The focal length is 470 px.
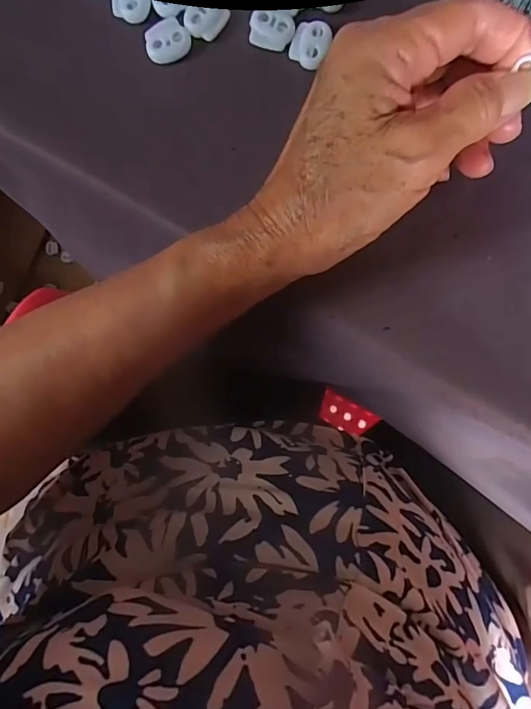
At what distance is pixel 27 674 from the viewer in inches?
6.25

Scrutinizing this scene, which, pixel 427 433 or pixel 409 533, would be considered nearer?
pixel 409 533

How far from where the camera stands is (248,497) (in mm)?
246

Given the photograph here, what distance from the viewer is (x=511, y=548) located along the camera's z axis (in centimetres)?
31.4

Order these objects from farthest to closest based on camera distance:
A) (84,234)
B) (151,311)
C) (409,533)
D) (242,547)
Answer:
(84,234) → (409,533) → (242,547) → (151,311)

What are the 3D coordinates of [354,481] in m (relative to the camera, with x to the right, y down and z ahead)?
(0.051, 0.072, 0.266)

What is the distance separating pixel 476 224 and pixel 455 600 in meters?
0.197

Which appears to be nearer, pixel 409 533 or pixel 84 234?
pixel 409 533

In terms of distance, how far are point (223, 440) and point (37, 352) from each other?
0.120 metres

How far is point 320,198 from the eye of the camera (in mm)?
173

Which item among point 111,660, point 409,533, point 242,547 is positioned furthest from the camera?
point 409,533

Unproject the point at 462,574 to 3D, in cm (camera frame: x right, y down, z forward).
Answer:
(11.3, 12.7, 26.9)

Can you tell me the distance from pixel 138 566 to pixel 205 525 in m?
0.036

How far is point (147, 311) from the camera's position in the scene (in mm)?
190

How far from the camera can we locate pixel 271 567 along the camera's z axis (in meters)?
0.219

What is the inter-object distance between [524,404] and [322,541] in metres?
0.122

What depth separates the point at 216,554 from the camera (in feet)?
0.732

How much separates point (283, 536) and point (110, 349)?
0.399ft

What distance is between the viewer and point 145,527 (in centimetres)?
23.5

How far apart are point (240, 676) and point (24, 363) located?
0.143 meters

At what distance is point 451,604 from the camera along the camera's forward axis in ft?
0.817

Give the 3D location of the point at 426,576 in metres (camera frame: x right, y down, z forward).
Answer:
(0.085, 0.117, 0.247)

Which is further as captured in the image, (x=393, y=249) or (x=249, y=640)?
(x=393, y=249)
